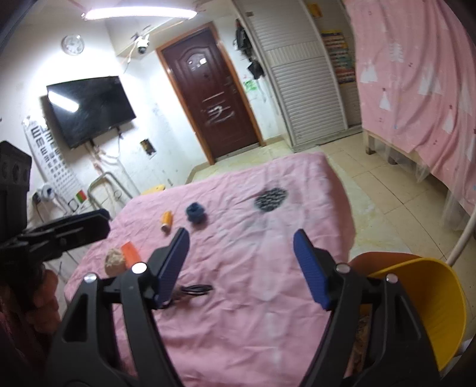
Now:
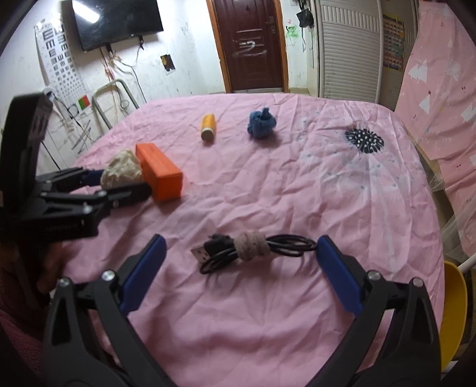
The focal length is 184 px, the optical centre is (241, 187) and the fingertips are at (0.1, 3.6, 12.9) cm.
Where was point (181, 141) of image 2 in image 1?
[152, 234]
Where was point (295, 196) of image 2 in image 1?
[206, 261]
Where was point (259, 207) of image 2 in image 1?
[187, 271]
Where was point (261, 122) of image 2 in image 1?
[191, 214]
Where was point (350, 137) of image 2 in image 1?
[258, 202]
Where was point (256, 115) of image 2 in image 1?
[188, 209]
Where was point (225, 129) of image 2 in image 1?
[178, 220]
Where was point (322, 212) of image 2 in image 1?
[220, 267]
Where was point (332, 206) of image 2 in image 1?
[227, 262]
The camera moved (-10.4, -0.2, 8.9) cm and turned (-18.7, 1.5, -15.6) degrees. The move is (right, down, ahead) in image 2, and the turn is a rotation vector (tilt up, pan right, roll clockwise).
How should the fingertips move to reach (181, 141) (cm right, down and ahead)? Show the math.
Match in image 1: (152, 234)
Lens distortion: too large to triangulate
Depth by eye ≈ 22.7 cm
Right of the camera ≈ -7.8 cm
Down from the camera ≈ -6.0 cm
From the fingertips = (right, down, depth) − fingertips = (-7.8, -6.0, 22.7) − (0.1, 3.6, 12.9) = (-7.9, -9.6, 9.8) cm
Between the fingers? no
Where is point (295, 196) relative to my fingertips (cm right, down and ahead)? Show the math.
Match in image 1: (206, 261)
Lens distortion: too large to triangulate
Depth by eye ≈ 13.9 cm
Right of the camera ≈ 4.3 cm
Down from the camera ≈ 0.7 cm
From the fingertips = (right, down, depth) − fingertips = (4.3, 0.7, 13.9) − (0.1, 3.6, 12.9) = (4.2, -2.9, 1.0) cm
Between the fingers? no
